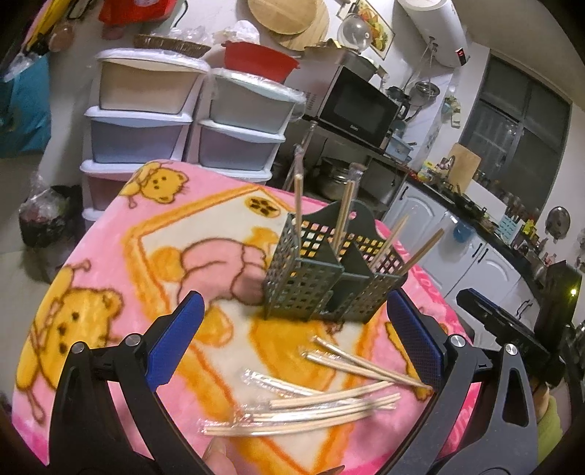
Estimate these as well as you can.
far object the point at (368,247) vs the point at (168,198) ... the point at (168,198)
the point at (280,65) depth (from camera) ... 60.9 cm
closer one (the point at (168,353), the point at (300,241)) ... the point at (168,353)
